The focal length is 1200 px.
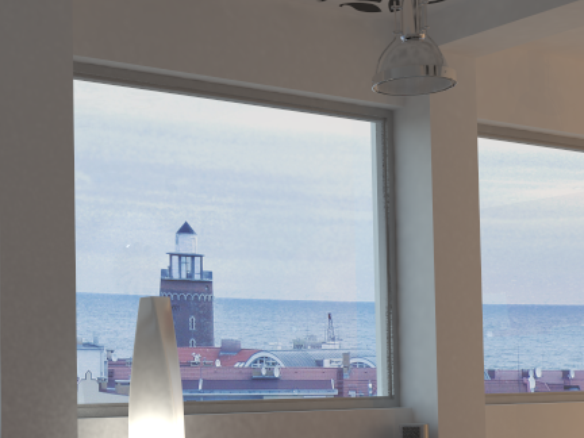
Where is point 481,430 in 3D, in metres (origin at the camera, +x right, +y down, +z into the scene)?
(1.12, 1.26, 7.24)

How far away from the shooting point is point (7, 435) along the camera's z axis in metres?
5.24

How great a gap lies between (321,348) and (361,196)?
0.97m

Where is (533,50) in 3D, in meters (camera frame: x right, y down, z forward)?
(1.55, -1.08, 8.22)

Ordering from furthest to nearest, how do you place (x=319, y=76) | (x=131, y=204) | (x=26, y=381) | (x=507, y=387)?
(x=507, y=387)
(x=319, y=76)
(x=131, y=204)
(x=26, y=381)

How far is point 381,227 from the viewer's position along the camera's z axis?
7.36 m

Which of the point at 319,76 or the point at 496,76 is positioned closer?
the point at 319,76

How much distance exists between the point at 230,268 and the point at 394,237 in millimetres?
1239

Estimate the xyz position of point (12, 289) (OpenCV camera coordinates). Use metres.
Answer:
(-1.27, 0.32, 5.36)

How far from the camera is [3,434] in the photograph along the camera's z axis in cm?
523

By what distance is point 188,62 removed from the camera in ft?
21.0

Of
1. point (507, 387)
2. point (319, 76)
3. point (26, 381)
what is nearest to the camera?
point (26, 381)

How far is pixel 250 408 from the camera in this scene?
21.4ft

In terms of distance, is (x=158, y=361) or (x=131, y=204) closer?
(x=158, y=361)

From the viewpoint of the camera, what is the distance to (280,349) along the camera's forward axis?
675cm

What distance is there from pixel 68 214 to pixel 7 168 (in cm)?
37

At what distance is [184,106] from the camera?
6.52 m

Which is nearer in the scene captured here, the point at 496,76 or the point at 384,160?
the point at 384,160

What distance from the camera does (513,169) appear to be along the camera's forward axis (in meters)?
8.19

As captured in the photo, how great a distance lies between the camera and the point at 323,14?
707 cm

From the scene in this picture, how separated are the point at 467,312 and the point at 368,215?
819 mm

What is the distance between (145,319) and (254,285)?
1173 millimetres

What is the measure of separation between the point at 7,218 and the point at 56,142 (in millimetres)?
455
